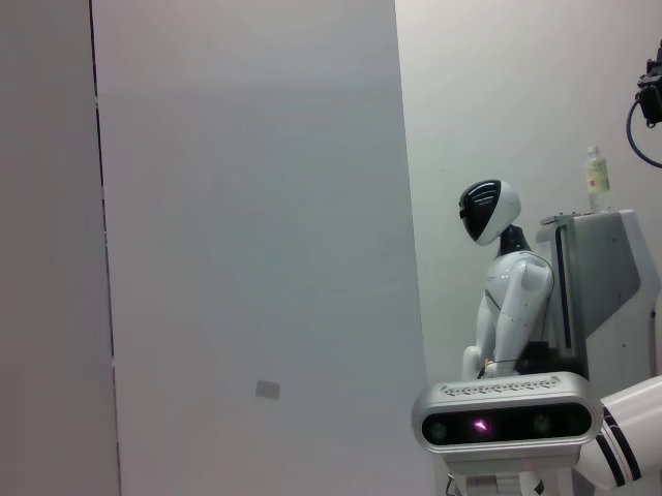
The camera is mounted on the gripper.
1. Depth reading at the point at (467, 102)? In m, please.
2.89
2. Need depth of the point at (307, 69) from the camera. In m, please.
0.82
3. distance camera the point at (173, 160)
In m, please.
0.83
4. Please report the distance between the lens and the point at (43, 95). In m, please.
0.70
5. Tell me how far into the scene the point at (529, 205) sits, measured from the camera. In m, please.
2.86
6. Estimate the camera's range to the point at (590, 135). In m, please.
2.85
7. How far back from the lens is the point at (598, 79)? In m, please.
2.86
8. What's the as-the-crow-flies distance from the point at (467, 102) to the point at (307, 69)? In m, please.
2.22
